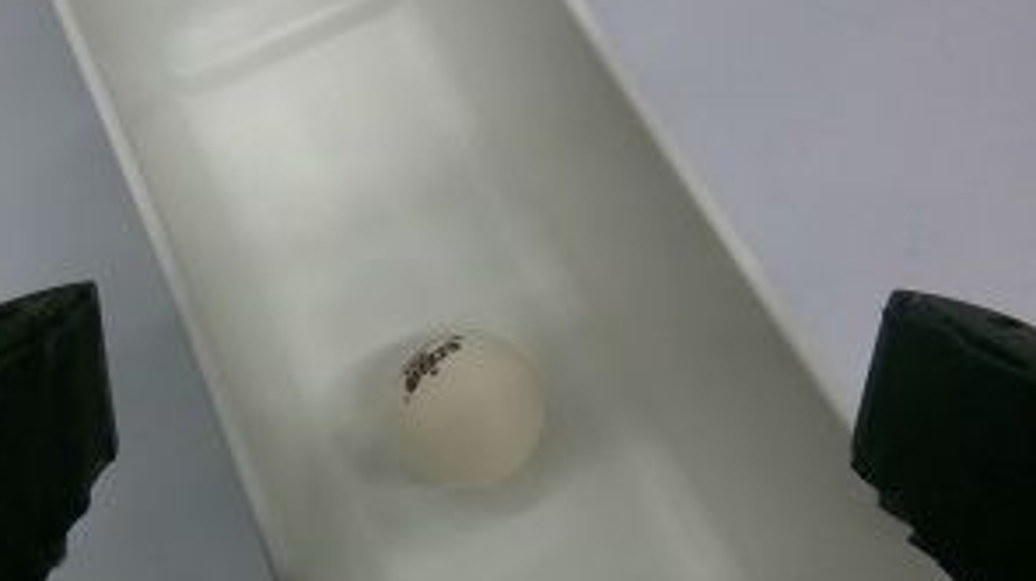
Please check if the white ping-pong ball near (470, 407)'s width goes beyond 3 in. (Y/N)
N.
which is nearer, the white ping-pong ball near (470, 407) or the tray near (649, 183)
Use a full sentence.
For the white ping-pong ball near (470, 407) versus the tray near (649, 183), closer to the camera is the tray.
